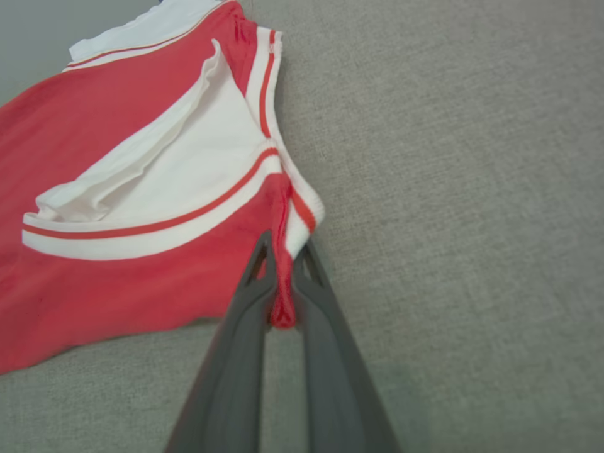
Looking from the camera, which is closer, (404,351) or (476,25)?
(404,351)

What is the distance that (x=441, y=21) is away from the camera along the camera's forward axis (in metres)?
0.17

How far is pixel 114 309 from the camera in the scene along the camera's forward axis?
13.9 cm

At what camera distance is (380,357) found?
0.12 meters

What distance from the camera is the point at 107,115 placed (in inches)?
7.74

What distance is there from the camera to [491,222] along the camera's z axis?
5.06 inches

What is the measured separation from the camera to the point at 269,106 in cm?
15.9

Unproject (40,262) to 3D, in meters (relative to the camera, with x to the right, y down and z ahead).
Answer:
(-0.136, 0.019, 0.150)

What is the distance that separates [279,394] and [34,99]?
27.6 cm

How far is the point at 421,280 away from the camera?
12.7 cm

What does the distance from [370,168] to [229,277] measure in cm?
8.2

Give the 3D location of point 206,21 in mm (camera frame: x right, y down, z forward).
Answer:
(-67, -144, 207)

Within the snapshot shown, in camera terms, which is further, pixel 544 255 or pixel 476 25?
pixel 476 25

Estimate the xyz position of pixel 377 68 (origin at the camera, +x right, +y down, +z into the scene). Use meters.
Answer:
(0.041, -0.088, 0.170)

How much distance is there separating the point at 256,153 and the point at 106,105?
136 millimetres

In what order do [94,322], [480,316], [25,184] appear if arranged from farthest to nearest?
[25,184] > [94,322] > [480,316]

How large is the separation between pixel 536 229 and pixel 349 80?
0.383ft

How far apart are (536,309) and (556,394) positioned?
29 mm

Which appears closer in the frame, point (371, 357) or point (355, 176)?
point (371, 357)

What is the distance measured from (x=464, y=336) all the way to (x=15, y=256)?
0.761ft

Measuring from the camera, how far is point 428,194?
0.14 metres

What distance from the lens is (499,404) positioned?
0.11 m

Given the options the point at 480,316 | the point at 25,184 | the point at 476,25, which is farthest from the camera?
the point at 25,184
